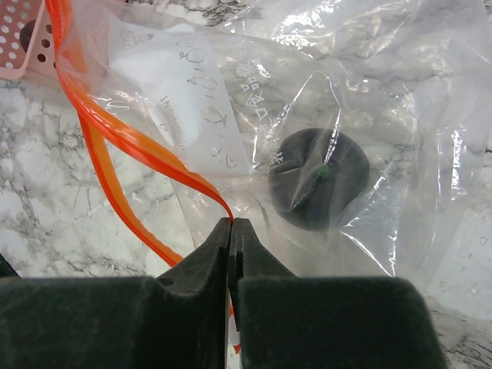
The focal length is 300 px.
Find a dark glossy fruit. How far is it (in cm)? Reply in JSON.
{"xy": [321, 174], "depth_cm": 20.2}
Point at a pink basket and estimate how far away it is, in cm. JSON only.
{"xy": [34, 65], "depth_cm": 29.0}
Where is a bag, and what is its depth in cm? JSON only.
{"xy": [324, 122], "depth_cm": 22.5}
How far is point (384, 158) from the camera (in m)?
0.202
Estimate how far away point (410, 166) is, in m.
0.194
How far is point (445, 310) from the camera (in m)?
0.176
